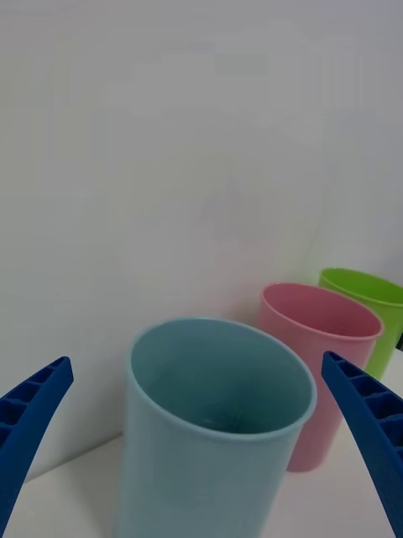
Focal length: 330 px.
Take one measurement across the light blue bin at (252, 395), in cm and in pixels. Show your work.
Real size ≈ 13.4 cm
Edges: (126, 425), (296, 436)
Apparent size = sqrt((296 - 126)^2 + (436 - 425)^2) = 170 px
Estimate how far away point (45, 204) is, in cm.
30.1
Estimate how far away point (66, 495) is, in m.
0.378
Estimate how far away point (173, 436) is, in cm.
22.7
